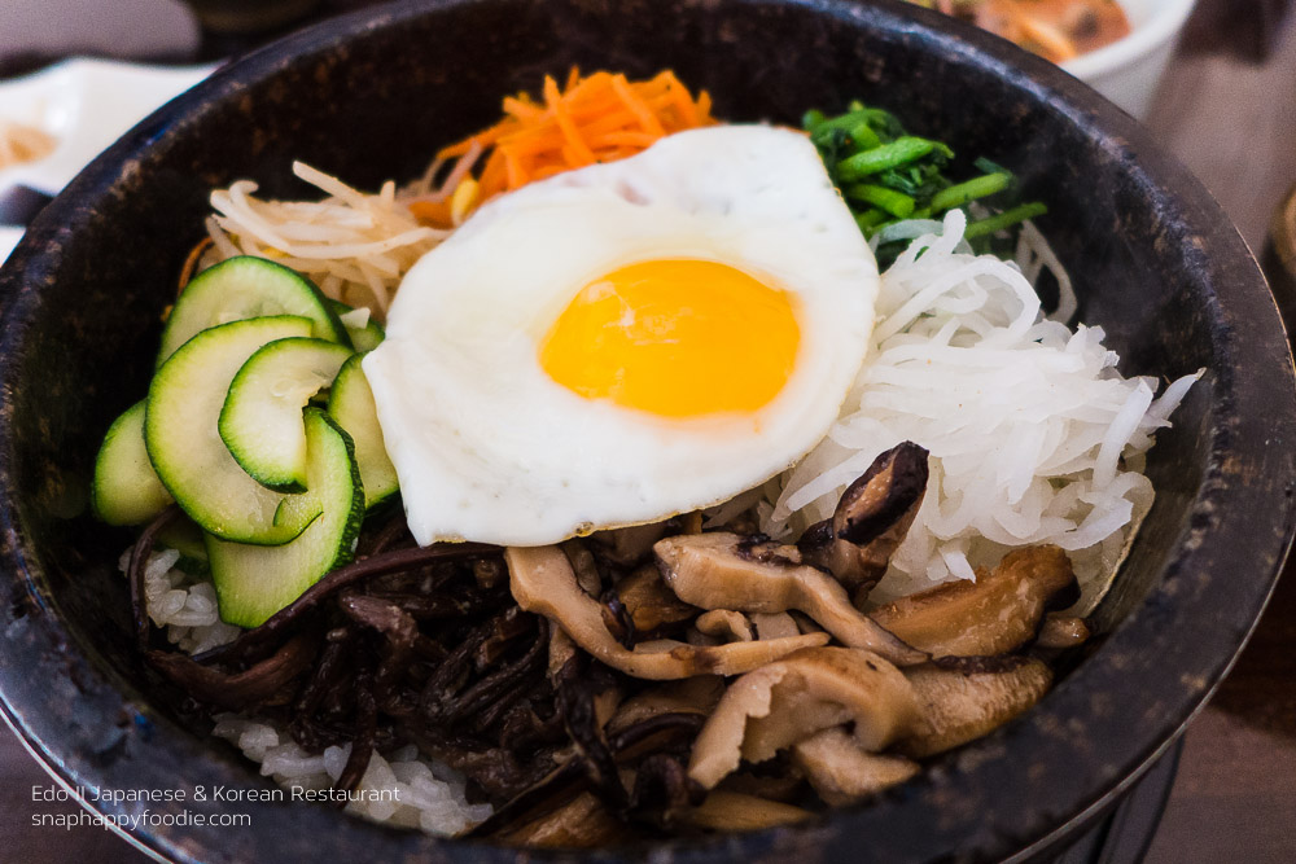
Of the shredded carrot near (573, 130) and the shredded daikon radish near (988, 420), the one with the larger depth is the shredded carrot.
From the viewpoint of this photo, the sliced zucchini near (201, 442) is 20.9 centimetres away.
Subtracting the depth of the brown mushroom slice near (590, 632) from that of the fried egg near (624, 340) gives 3.4 centimetres.
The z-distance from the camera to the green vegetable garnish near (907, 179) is 25.2 centimetres.
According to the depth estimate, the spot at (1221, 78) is 35.9 centimetres from the camera.
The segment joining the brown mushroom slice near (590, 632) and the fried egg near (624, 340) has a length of 5.9 centimetres.
